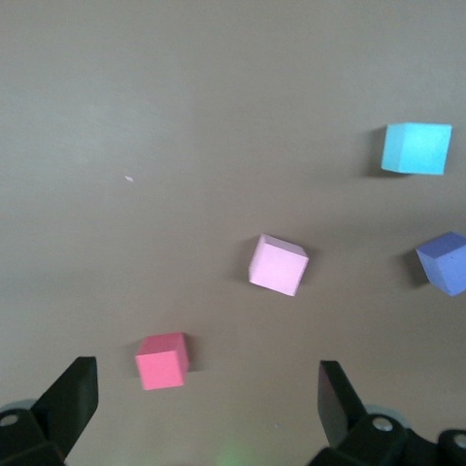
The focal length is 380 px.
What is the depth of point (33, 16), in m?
0.497
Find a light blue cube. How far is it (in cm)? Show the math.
Location: (416, 148)
Edges: (383, 146), (447, 150)
Span in the image = sqrt((447 - 383)^2 + (150 - 146)^2) = 64 px
Real span: about 8.0 cm
Distance from the camera = focal length * real span / span in the image = 380 * 8.0 / 64 = 47.5 cm
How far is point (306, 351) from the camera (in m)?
0.612
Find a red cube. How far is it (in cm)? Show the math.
Location: (162, 360)
Edges: (159, 335), (167, 387)
Span in the image = sqrt((167 - 159)^2 + (387 - 335)^2) = 53 px
Real span: about 7.9 cm
Distance from the camera = focal length * real span / span in the image = 380 * 7.9 / 53 = 56.6 cm
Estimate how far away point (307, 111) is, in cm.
52.2
